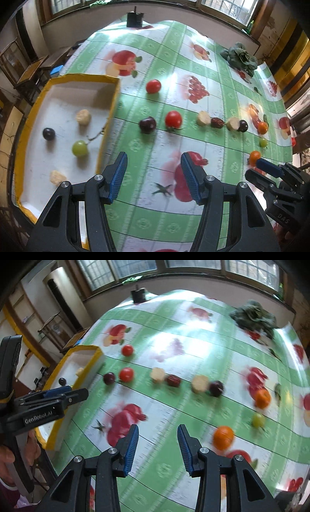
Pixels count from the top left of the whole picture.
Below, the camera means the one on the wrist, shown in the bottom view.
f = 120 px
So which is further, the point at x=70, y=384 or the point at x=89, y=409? The point at x=70, y=384
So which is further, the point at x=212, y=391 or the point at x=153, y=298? The point at x=153, y=298
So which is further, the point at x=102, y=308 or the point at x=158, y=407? The point at x=102, y=308
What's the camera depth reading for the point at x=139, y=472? 162 mm
